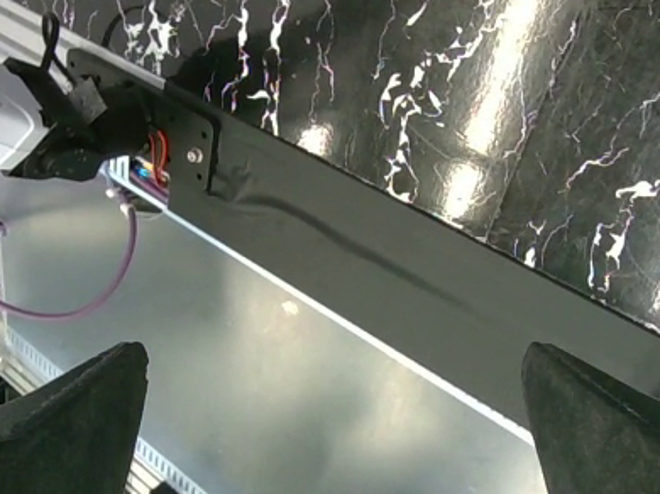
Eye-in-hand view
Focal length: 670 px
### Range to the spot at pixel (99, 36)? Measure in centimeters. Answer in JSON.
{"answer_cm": 62.9}

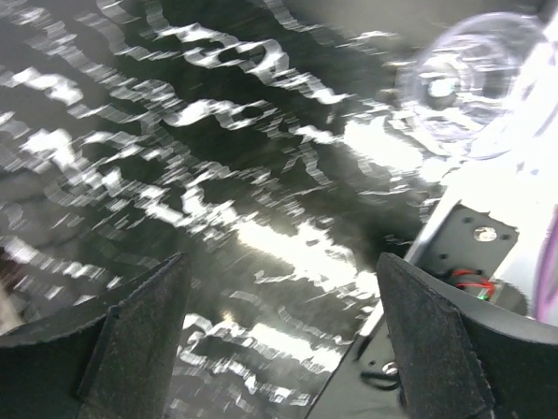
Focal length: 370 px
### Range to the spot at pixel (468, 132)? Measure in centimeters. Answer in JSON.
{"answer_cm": 30.7}

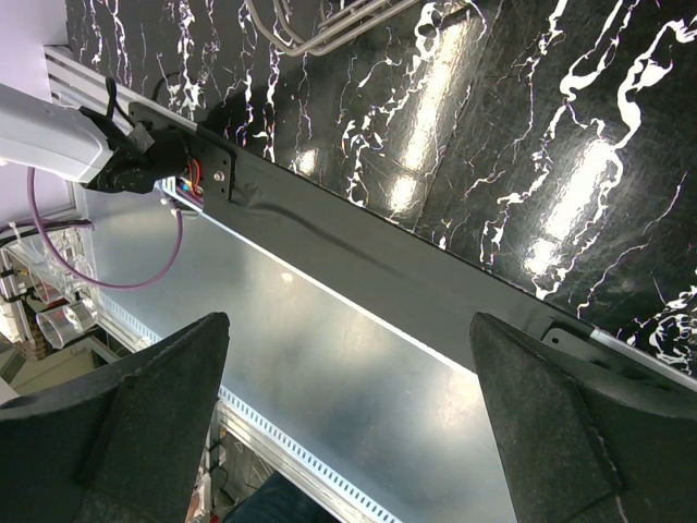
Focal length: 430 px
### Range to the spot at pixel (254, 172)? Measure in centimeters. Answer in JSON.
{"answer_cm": 53.1}

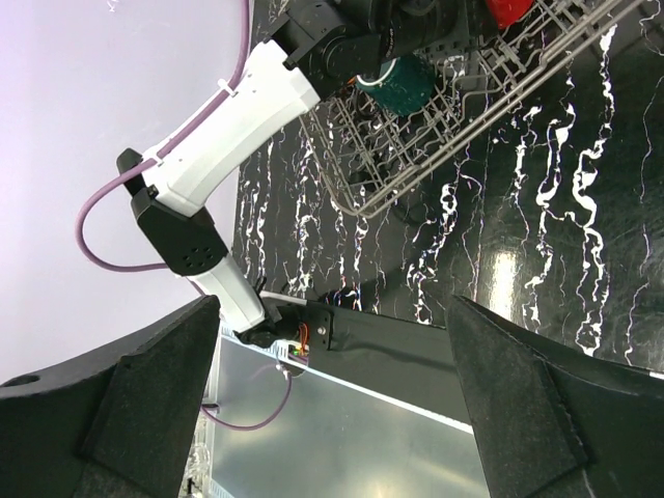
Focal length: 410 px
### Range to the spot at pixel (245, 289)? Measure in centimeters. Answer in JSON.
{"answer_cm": 60.6}

